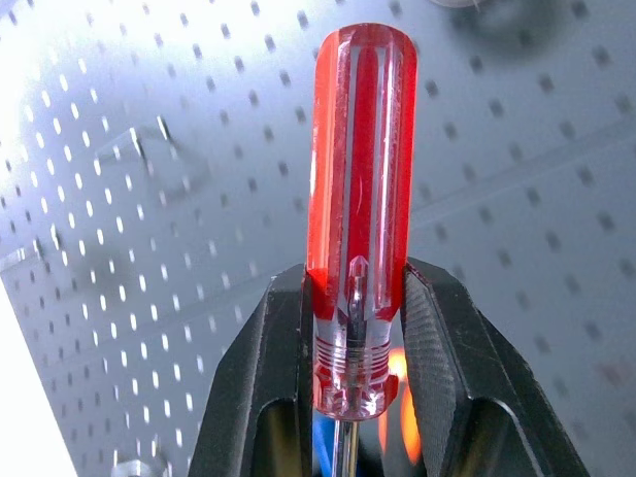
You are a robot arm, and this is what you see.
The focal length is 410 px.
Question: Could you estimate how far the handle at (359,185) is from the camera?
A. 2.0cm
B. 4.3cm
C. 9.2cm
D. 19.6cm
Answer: C

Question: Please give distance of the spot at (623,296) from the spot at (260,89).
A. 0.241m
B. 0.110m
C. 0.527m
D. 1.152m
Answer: A

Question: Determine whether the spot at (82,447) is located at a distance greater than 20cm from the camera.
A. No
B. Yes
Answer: B

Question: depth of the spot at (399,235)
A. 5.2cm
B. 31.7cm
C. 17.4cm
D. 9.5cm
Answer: D

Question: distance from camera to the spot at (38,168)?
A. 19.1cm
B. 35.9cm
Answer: B

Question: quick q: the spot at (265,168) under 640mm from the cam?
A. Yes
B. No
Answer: A

